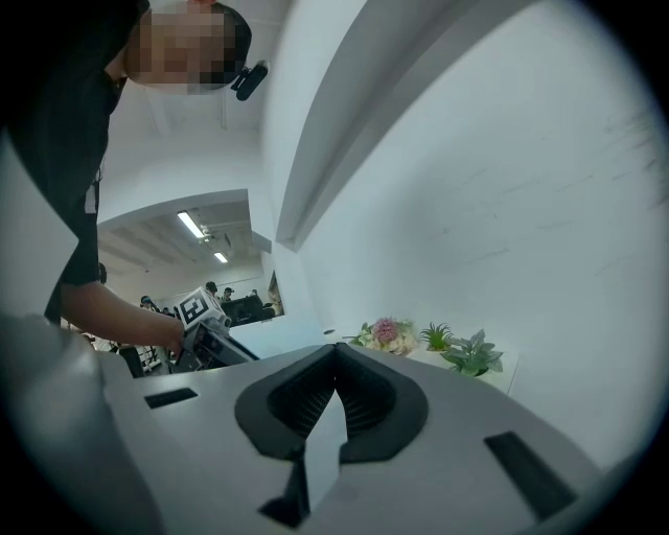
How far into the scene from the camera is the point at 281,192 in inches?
31.48

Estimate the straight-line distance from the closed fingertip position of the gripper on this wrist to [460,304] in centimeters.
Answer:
31.7

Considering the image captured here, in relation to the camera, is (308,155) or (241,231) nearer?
(308,155)

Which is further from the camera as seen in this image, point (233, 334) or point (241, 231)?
point (241, 231)

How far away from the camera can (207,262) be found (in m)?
5.05

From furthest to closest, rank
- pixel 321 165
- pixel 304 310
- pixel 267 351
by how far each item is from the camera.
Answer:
pixel 304 310 > pixel 321 165 > pixel 267 351

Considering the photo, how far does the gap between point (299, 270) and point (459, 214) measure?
48.30 inches

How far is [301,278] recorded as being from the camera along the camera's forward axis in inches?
52.33

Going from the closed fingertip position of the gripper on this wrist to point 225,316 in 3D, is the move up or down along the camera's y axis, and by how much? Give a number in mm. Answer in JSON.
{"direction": "down", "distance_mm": 52}

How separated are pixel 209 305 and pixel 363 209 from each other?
49.0 centimetres

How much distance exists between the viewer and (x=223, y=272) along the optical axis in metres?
5.23

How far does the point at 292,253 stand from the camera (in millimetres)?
1354

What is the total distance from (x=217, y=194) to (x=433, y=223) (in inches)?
72.18

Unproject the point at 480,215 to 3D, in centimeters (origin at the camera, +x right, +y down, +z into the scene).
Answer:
(25.7, -9.1, 21.6)

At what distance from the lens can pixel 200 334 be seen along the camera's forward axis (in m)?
0.22

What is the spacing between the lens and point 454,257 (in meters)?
0.28

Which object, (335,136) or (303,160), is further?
(303,160)

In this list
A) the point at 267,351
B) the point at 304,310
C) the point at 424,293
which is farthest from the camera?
the point at 304,310

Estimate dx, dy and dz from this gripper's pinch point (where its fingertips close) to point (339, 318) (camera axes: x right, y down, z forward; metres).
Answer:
(0.026, 0.225, 0.720)

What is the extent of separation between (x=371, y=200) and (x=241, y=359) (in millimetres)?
512

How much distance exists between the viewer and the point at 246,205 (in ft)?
9.87

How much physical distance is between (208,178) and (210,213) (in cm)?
215.1

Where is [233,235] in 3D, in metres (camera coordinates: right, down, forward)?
(-2.731, -0.832, 3.769)

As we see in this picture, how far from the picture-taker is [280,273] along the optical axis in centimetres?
128.4

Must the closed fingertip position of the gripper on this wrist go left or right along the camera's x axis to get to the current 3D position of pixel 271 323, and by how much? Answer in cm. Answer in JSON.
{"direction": "left", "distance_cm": 20.1}

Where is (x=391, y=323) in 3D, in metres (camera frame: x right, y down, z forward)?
(0.145, 0.148, 0.385)

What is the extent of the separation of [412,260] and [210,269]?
6804 millimetres
